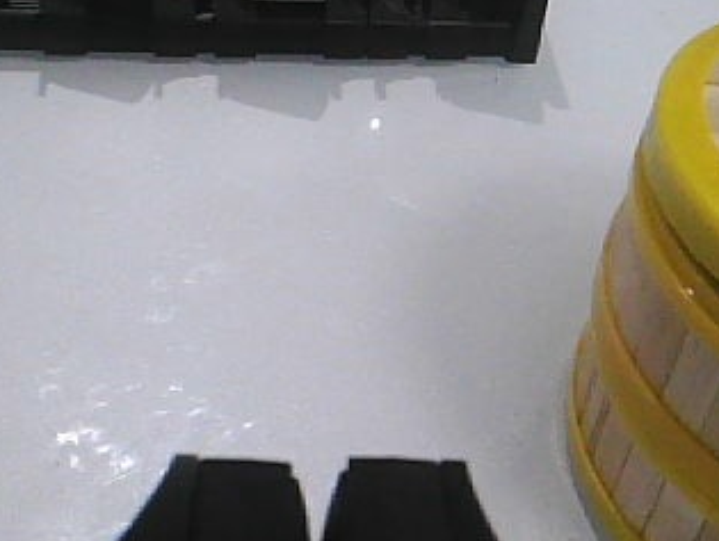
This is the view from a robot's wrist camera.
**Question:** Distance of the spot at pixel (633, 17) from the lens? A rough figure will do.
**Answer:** Approximately 69 cm.

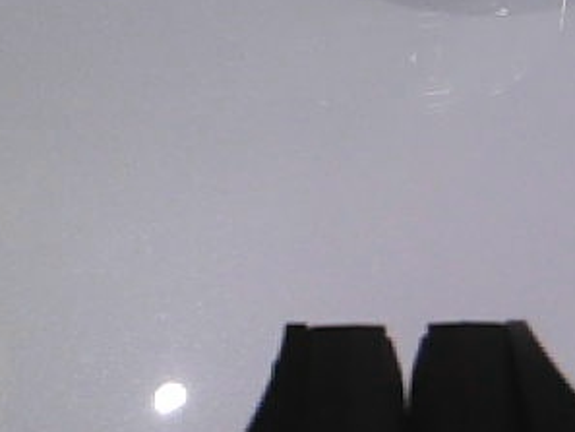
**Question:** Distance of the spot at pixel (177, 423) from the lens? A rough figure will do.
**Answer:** Approximately 36 cm.

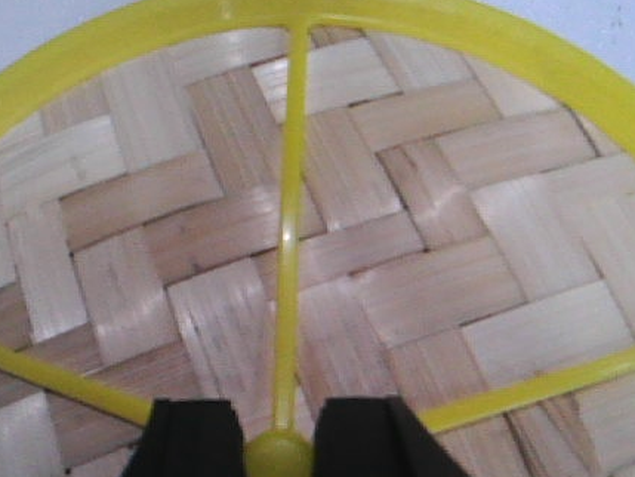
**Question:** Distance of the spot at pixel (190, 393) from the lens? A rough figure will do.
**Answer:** Approximately 13 cm.

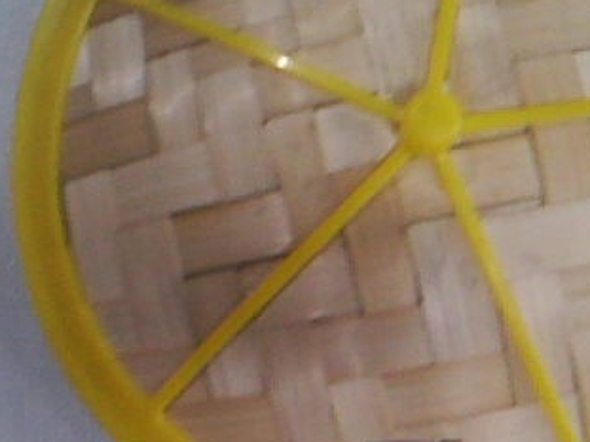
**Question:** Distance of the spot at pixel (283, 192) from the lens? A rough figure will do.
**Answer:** Approximately 24 cm.

